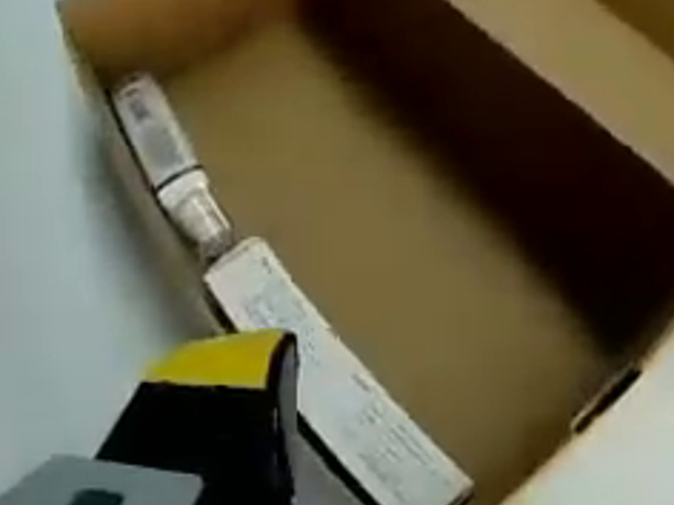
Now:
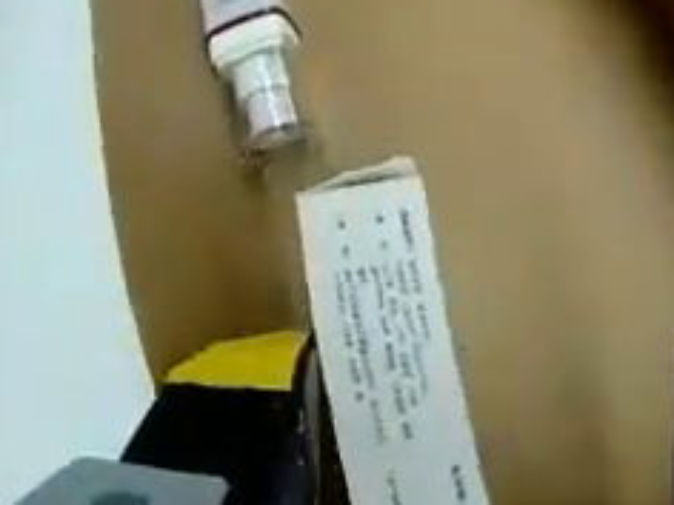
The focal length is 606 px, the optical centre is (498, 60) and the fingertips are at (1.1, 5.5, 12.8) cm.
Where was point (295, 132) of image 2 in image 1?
[227, 235]
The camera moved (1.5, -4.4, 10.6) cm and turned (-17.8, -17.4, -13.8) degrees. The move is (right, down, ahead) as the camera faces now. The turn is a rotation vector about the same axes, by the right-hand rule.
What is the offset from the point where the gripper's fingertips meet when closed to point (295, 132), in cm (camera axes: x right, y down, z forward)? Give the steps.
Same point in image 1: (227, 235)
Lens distortion: too large to triangulate
Depth ~ 17.4 cm
Right of the camera ~ -6.1 cm
Down from the camera ~ 2.2 cm
From the fingertips = (right, down, depth) - fingertips = (-6.1, 2.2, 17.4) - (1.1, 5.5, 12.8) = (-7.2, -3.3, 4.6) cm
Between the fingers? no
